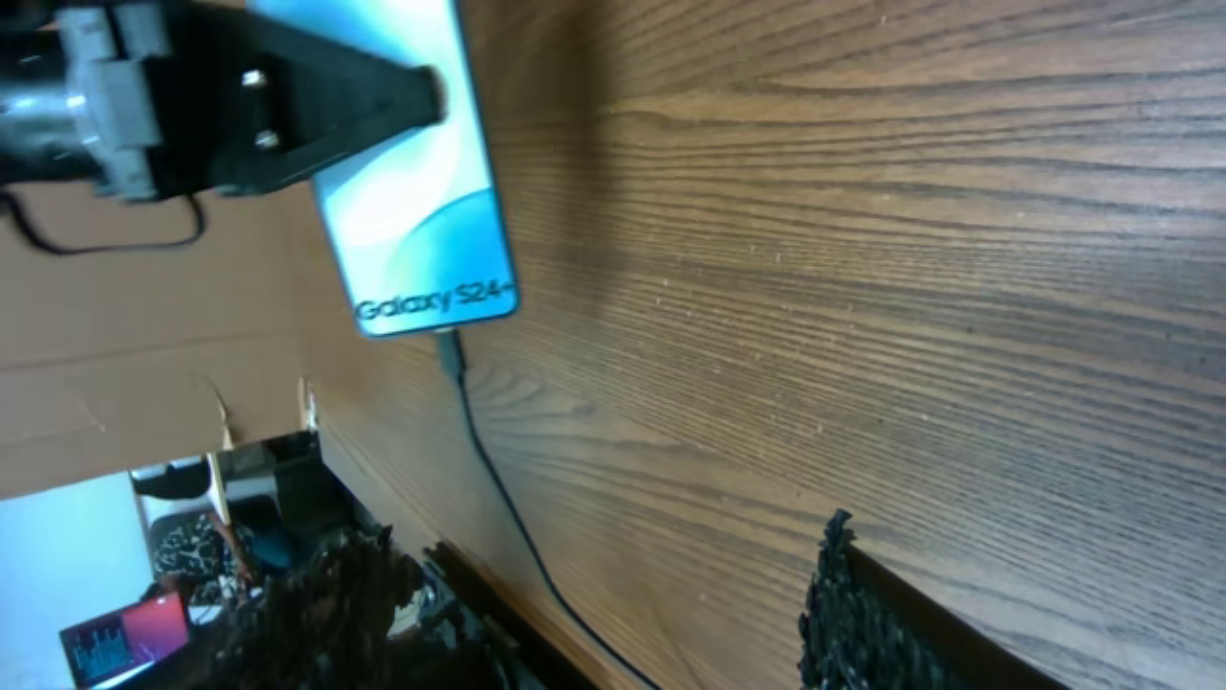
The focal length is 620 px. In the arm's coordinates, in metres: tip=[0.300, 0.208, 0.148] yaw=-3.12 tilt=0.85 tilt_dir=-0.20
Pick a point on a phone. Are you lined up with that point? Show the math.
Phone: at (407, 198)
Where the gripper would land if lowered straight down: (984, 366)
Error right in the image ~ -0.188 m
Error up in the image ~ 0.049 m
Image right, in the arm's axes = (cos(yaw), sin(yaw)) = (cos(-3.12), sin(-3.12)) = (-1.000, -0.022)
Image up, in the arm's axes = (-sin(yaw), cos(yaw)) = (0.022, -1.000)
Move = error right * image right + error up * image up = -0.188 * (-1.000, -0.022) + 0.049 * (0.022, -1.000) = (0.189, -0.045) m
New position = tip + move = (0.300, 0.208) + (0.189, -0.045) = (0.489, 0.163) m
Distance to move = sqrt(0.189**2 + (-0.045)**2) = 0.194 m
Lined up (within 0.02 m)? 0.194 >= 0.02, so no
